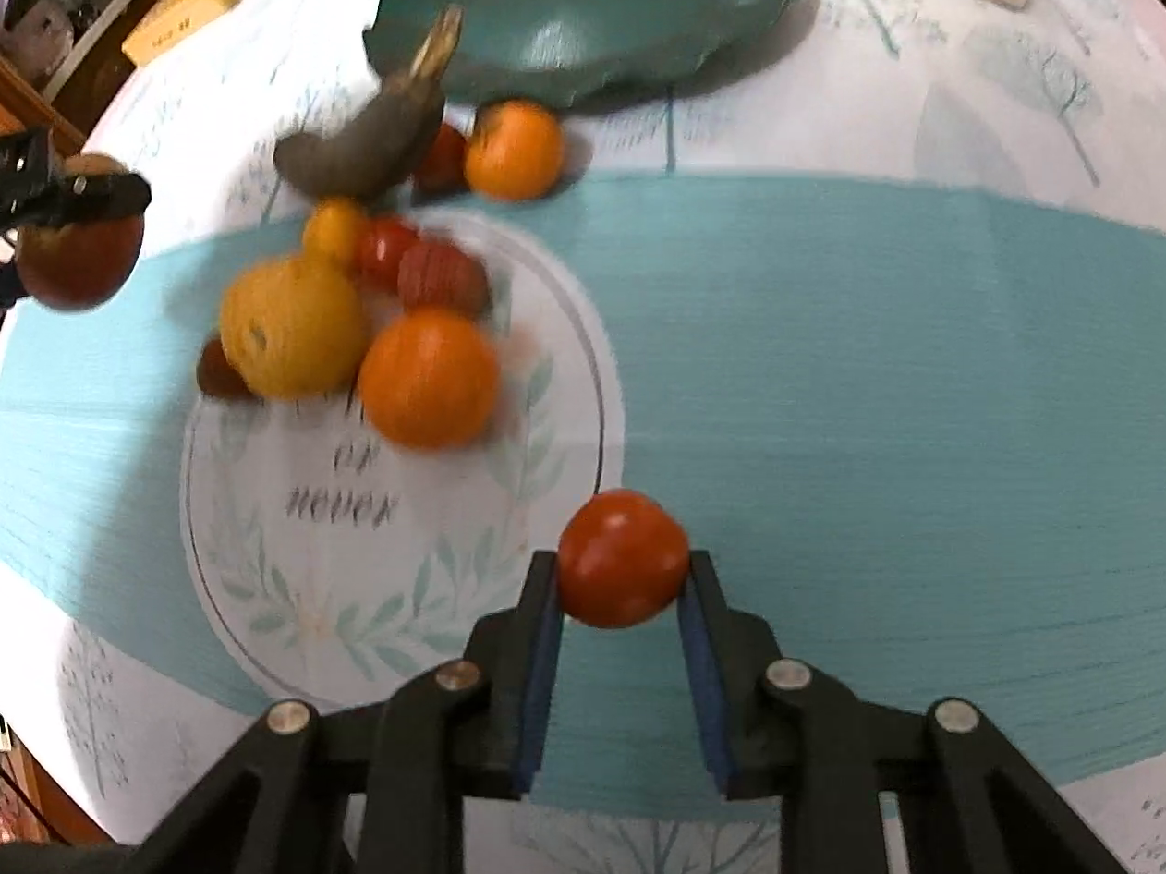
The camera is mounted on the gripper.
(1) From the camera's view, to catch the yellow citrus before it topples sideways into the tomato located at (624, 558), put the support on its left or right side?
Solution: right
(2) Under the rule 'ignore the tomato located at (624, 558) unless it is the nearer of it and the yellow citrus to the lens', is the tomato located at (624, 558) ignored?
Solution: no
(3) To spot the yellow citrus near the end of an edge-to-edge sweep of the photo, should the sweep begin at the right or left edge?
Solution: right
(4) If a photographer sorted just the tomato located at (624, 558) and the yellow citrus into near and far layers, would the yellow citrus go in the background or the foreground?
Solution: the background
